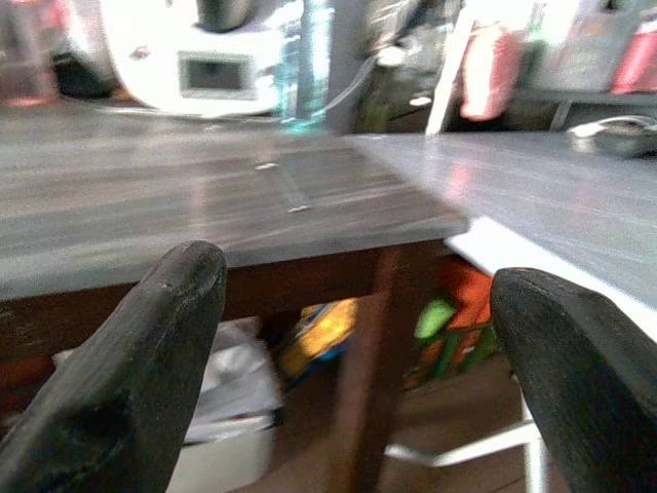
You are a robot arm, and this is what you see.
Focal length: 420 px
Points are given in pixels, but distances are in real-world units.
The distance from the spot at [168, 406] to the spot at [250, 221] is 29 centimetres.
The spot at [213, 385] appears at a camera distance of 77 centimetres.
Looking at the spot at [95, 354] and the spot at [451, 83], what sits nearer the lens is the spot at [95, 354].
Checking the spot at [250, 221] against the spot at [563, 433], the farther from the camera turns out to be the spot at [250, 221].
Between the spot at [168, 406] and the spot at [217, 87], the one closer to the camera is the spot at [168, 406].
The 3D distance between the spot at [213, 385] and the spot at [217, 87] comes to 52 centimetres.
